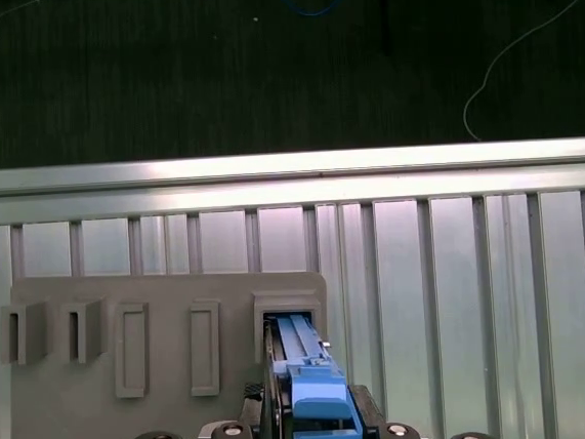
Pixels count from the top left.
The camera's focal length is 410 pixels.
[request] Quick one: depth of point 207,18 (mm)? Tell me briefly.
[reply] Roughly 1109 mm from the viewpoint.
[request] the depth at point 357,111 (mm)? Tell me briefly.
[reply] Looks like 1130 mm.
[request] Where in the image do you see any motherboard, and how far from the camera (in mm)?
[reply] I can't see the motherboard here.
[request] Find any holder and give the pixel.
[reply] 158,303
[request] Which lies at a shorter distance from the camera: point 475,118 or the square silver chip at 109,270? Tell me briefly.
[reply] I can't spot any square silver chip.
